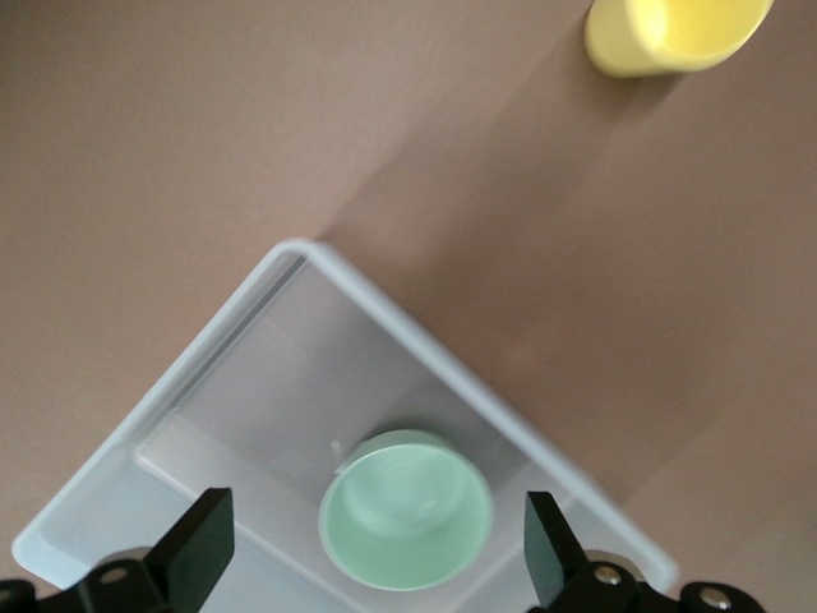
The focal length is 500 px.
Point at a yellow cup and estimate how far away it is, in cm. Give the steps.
Pixel: (633, 37)
Endpoints: (585, 38), (747, 38)
Size in the image = 747 - 585 = 162 px
Real size ~ 9.5 cm
Distance = focal length * real size / size in the image = 500 * 9.5 / 162 = 29.3 cm
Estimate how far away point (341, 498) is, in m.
0.38
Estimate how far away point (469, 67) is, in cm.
32.3
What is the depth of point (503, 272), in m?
0.36
